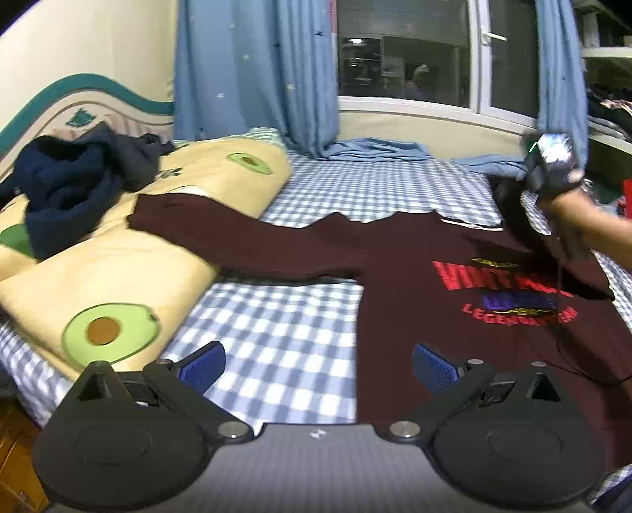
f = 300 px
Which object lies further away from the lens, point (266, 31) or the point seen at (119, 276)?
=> Point (266, 31).
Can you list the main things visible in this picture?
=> There is a bed with a checkered sheet, a maroon printed shirt, yellow avocado-patterned bedding, dark clothing, blue curtains, a window, shelves, a hand by a black device, and a black gripper.
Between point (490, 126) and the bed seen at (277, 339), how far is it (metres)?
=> Around 1.58 m.
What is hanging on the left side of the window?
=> It is a blue curtain.
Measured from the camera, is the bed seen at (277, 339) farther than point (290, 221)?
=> Nope.
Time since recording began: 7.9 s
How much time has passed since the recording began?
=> 7.9 seconds have passed since the recording began.
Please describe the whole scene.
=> A long-sleeved maroon shirt is spread out on a bed covered with a blue and white checkered sheet, next to yellow bedding with avocado designs. A person's hand reaches in from the right by a black device, and a black gripper fills the bottom of the view. Behind the bed are a window and blue curtains.
